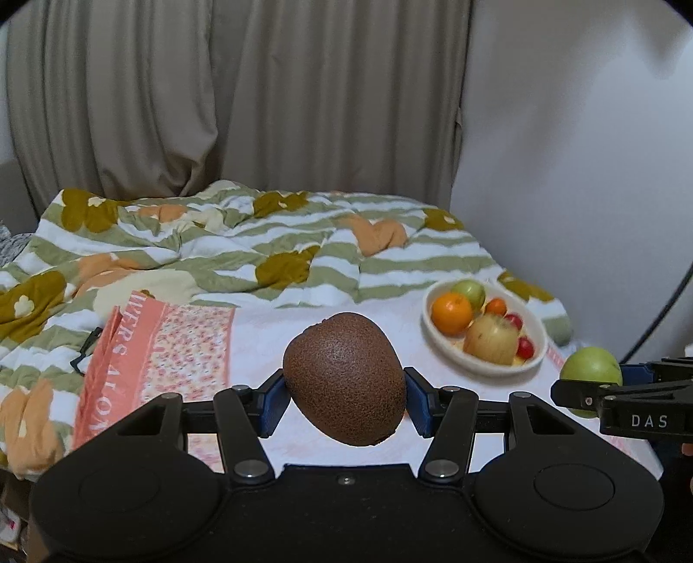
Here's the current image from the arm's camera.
Prompt: Tell me if the surface at x=475, y=124 is beyond 70 in from the camera. Answer in JSON.
Response: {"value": false}

Prompt: What is the depth value of the surface at x=315, y=62, in inches? Answer in JSON.
Response: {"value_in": 43.2}

Prompt: What distance is the surface at x=160, y=196 from the camera at, in inches? Answer in JSON.
Response: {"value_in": 47.4}

Prompt: The surface at x=238, y=100 is how far from the camera, in inches? Answer in JSON.
Response: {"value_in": 43.2}

Prompt: Check which of the surface at x=443, y=431 and the surface at x=112, y=460 is farther from the camera. Answer in JSON.
Response: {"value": "surface at x=443, y=431"}

